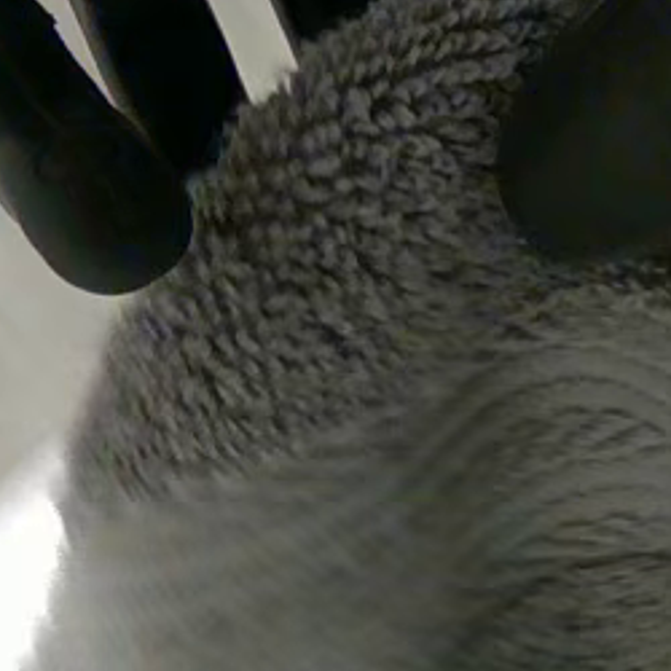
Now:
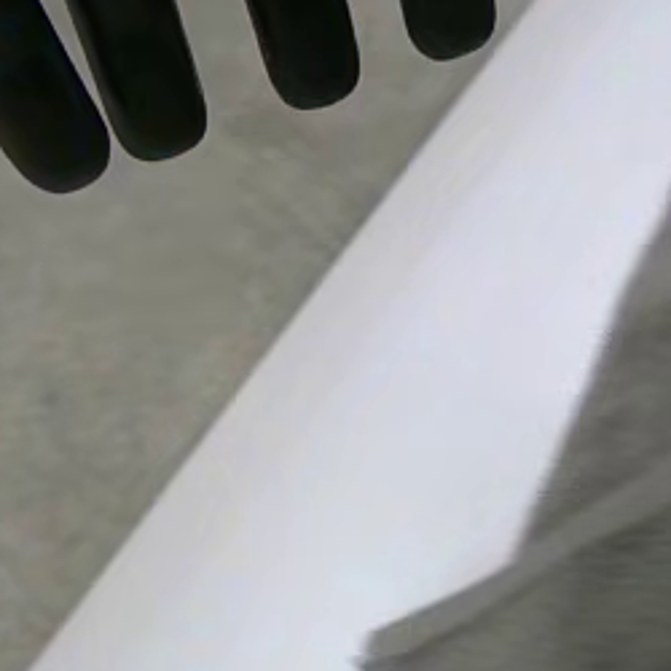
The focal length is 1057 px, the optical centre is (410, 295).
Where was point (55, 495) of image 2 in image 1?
out of view
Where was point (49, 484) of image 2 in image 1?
out of view
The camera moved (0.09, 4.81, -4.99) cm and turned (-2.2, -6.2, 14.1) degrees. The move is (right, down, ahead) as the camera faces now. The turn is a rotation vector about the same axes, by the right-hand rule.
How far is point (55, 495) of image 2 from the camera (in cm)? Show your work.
In image 1: out of view, so can't triangulate
Depth ≈ 70.1 cm
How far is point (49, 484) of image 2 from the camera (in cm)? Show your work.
In image 1: out of view, so can't triangulate
Depth ≈ 69.9 cm
